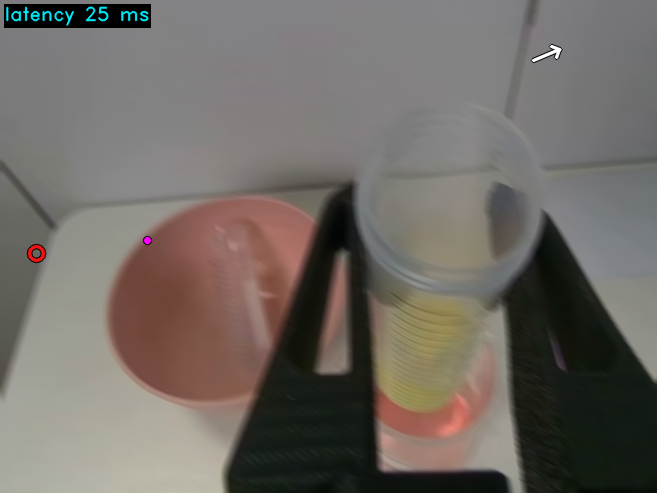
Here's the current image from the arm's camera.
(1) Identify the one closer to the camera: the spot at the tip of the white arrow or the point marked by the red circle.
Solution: spot at the tip of the white arrow
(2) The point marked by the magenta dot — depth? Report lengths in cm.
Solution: 39
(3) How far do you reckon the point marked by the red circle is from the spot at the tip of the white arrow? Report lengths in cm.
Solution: 51
